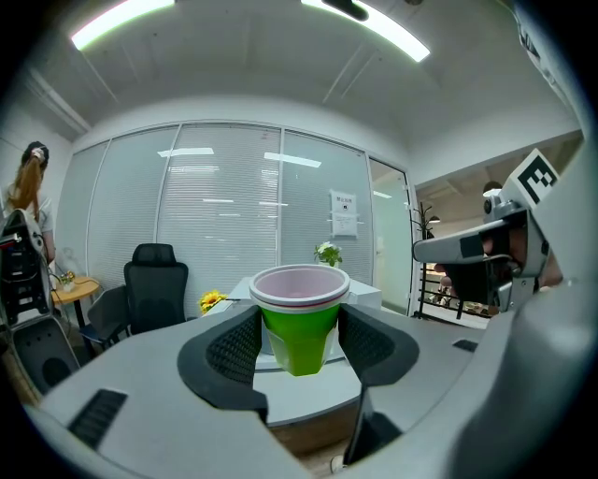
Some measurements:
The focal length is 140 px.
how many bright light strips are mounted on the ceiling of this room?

two

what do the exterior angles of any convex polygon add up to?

they always add up to 360 degrees, taking one at each corner.

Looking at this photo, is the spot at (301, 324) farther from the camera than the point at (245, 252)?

no

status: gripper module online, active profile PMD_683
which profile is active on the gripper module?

the active profile is PMD_683.

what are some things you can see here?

a green cup, black gripper jaws, an office chair, flowers, a small round table, glass panels with blinds, a person

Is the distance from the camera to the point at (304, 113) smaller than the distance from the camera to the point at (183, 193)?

no

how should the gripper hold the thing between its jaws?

squeeze it gently and keep it upright so the thin sides don't get crushed.

